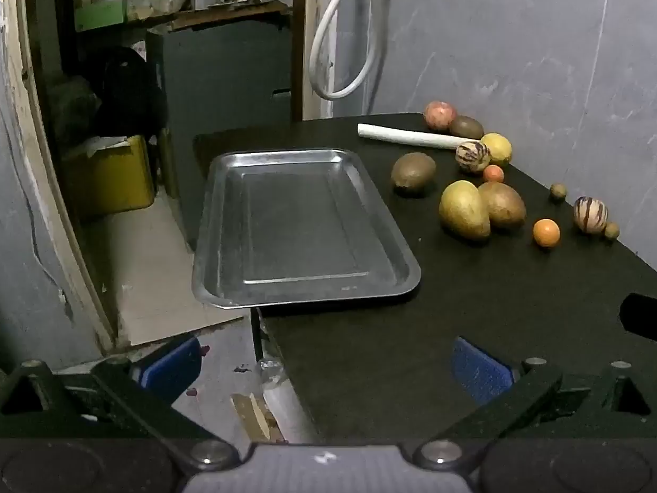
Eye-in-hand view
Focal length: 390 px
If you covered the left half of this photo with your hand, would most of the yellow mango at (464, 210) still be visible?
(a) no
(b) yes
(b)
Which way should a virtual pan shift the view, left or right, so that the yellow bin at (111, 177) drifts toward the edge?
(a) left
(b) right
(b)
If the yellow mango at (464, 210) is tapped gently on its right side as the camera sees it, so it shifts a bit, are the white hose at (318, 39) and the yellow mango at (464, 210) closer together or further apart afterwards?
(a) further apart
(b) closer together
(b)
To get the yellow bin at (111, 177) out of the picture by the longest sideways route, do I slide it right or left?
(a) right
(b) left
(a)
